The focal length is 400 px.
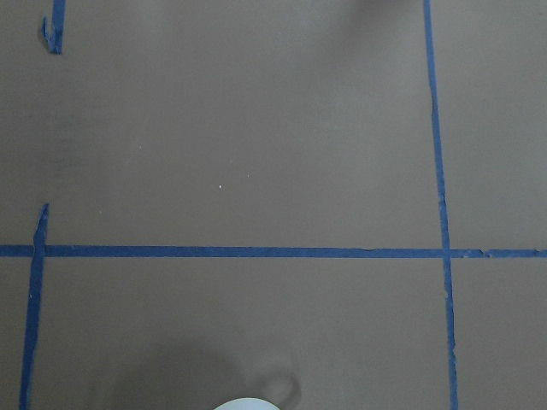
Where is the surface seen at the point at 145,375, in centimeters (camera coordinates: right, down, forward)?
(-10.9, 14.4, 33.9)

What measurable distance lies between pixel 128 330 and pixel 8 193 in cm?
15.1

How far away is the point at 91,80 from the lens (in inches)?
14.01

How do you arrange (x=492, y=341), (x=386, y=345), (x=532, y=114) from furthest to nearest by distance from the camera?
(x=532, y=114) > (x=492, y=341) > (x=386, y=345)

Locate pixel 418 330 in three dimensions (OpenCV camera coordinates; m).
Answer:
(0.151, 0.129, 0.414)

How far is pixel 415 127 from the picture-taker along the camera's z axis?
444mm

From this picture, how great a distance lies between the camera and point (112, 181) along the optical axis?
1.148 feet

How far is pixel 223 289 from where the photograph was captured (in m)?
0.365

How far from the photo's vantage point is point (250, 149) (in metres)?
0.388

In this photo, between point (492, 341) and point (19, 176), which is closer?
point (19, 176)

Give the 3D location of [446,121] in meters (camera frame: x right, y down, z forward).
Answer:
(0.199, -0.098, 0.456)

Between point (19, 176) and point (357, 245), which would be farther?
point (357, 245)

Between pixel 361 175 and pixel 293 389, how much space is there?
223 millimetres

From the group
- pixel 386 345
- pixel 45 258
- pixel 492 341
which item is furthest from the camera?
pixel 492 341

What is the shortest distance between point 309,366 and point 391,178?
211mm

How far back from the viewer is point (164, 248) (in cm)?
35.5

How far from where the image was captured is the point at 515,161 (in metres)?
0.477

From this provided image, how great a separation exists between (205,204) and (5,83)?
19.8 centimetres

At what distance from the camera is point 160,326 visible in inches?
13.65

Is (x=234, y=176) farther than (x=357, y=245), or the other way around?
(x=357, y=245)

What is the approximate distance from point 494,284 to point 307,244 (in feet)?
0.752

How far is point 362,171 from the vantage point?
1.375ft

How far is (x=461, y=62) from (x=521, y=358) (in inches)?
13.76
